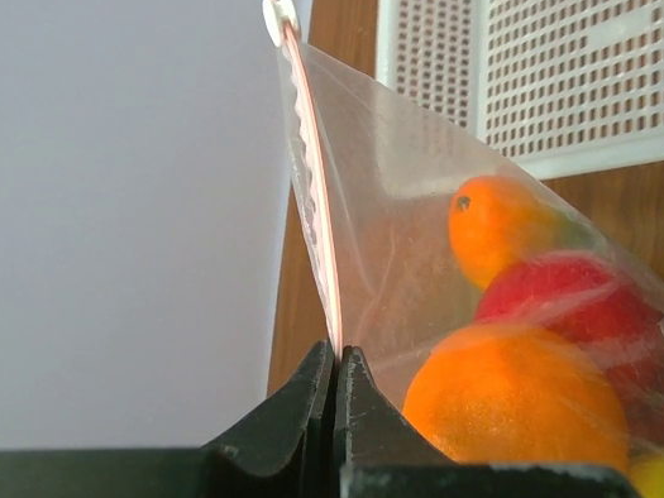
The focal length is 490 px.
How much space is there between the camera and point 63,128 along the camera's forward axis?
25.75 inches

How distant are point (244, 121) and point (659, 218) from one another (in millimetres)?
600

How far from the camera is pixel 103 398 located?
2.336ft

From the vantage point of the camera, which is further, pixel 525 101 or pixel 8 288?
pixel 8 288

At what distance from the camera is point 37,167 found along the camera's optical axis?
643 millimetres

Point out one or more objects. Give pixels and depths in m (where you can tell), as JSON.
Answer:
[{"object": "fake food", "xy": [516, 401]}, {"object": "pink zip strip", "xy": [320, 205], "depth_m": 0.153}, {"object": "zip-top bag", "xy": [383, 218]}]

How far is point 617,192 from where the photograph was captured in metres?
0.373

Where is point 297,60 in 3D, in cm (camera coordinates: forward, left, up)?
(16.4, 1.1, 6.1)

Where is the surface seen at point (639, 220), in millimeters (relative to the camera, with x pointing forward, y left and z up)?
(357, -233, 22)

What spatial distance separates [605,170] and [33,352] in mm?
698

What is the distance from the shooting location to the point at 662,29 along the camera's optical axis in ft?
1.164

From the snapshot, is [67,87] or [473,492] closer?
[473,492]

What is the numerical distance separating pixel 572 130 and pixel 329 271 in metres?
0.349

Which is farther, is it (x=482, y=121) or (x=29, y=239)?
(x=29, y=239)

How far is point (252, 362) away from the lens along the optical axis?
0.833 m

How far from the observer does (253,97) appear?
30.90 inches

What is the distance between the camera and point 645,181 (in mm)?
355

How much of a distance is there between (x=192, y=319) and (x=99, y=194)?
22.4cm
